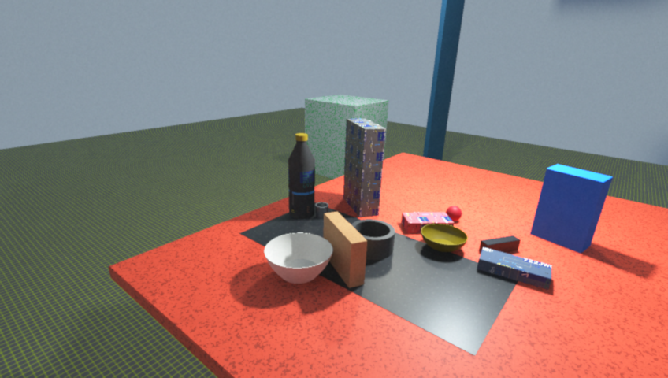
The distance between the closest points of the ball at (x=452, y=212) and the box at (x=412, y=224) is 1.0cm.
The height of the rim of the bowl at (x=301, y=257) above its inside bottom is 4.7cm.
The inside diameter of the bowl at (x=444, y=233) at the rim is 9.8cm.
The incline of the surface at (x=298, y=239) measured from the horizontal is 68 deg.
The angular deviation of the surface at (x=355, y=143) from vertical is 0 deg.
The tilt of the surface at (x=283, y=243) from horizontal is 66 deg.
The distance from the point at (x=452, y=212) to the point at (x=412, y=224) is 13.4cm.
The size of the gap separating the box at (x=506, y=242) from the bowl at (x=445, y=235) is 2.9cm.
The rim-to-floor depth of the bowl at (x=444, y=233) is 2.9cm.
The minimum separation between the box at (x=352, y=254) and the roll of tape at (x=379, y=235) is 2.8cm.
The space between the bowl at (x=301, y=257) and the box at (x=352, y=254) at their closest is 0.6cm.
